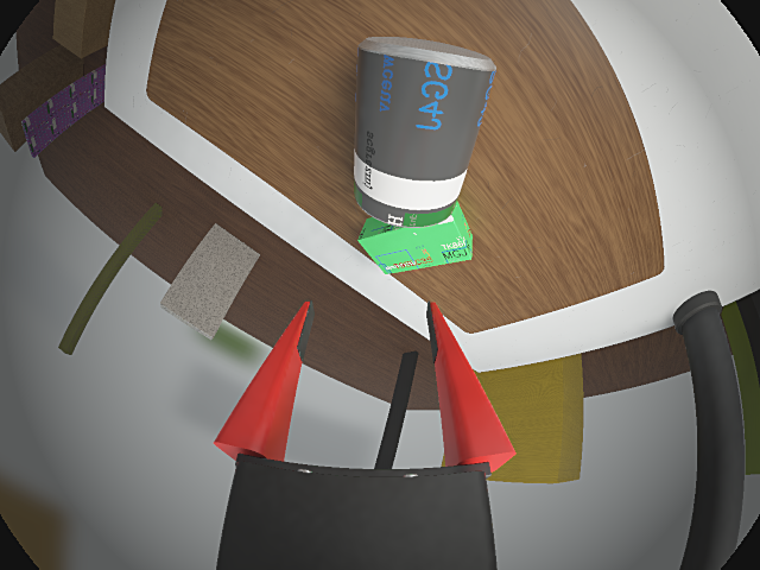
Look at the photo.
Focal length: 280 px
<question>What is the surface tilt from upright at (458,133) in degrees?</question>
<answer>49 degrees</answer>
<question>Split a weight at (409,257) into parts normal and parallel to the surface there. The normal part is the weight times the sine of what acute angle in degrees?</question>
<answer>90 degrees</answer>
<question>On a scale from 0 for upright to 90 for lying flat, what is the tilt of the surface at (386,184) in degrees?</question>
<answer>77 degrees</answer>
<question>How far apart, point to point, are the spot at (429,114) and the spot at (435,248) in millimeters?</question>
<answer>138 millimeters</answer>
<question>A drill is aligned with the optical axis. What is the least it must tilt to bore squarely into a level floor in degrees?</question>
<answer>56 degrees</answer>
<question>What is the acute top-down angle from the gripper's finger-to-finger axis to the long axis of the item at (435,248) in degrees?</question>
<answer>31 degrees</answer>
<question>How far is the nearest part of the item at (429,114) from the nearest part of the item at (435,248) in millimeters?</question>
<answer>12 millimeters</answer>
